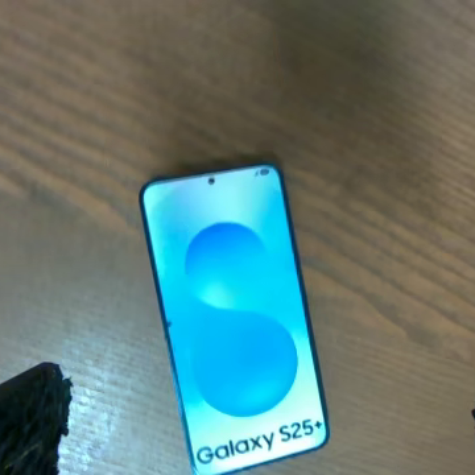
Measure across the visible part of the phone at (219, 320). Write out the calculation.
Actual size ≈ 7.6 cm
Edges: (166, 331), (307, 304)
Size in the image = sqrt((307 - 166)^2 + (331 - 304)^2) = 144 px
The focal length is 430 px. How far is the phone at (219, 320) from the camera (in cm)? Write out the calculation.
Depth = focal length * actual size / size in the image = 430 * 7.6 / 144 = 22.7 cm
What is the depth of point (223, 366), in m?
0.23
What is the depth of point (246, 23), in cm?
24.1
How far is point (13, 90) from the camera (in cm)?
21.7
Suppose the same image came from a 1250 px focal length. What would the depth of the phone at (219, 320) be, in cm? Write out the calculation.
Depth = focal length * actual size / size in the image = 1250 * 7.6 / 144 = 66.0 cm
